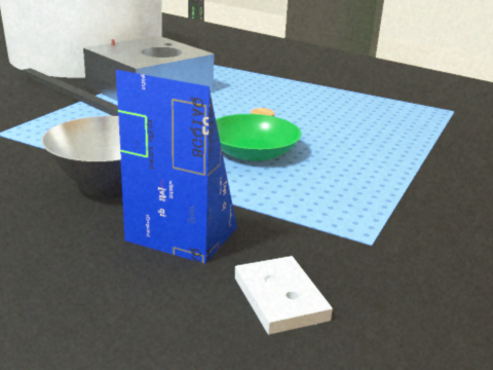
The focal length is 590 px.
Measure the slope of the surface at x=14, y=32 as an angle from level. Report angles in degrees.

Around 88 deg.

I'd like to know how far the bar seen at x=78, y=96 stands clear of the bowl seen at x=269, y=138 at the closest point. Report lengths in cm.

Around 12 centimeters.

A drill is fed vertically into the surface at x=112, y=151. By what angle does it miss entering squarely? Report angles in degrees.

Around 56 deg.

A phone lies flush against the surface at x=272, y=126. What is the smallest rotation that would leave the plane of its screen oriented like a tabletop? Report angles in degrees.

Around 52 deg.

